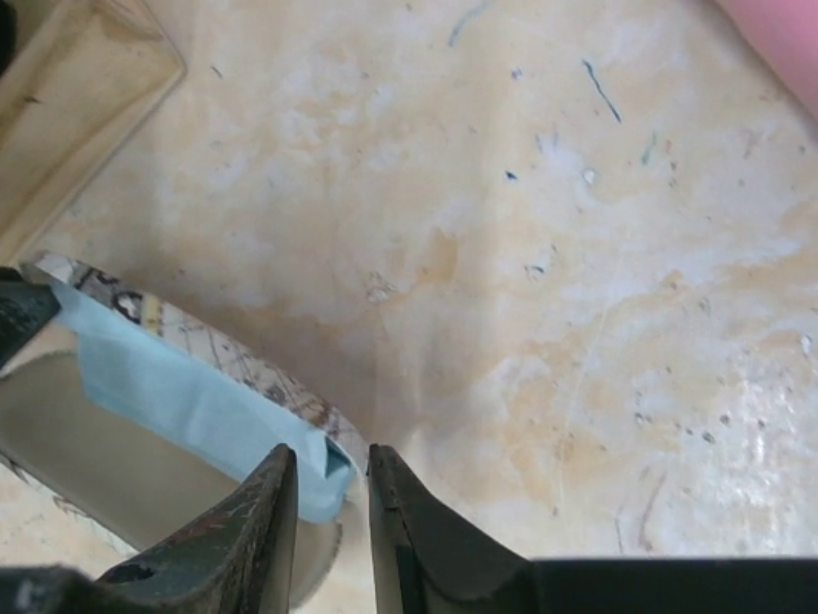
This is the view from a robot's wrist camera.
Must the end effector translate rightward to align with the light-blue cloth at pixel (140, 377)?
nope

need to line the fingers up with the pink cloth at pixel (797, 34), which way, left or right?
right

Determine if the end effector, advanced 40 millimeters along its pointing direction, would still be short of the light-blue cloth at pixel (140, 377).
yep

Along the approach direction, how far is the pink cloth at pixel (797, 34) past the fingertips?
about 0.097 meters

